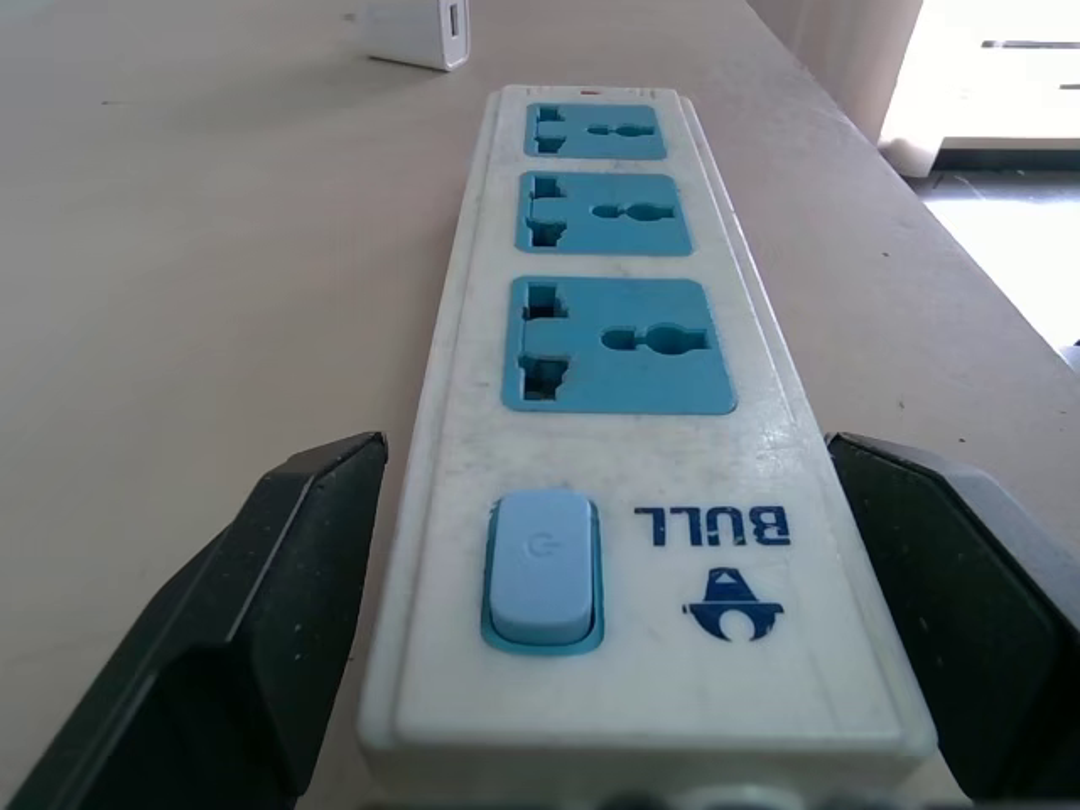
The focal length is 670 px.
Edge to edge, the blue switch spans 1.2 cm.
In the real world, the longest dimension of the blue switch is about 1.9 cm.
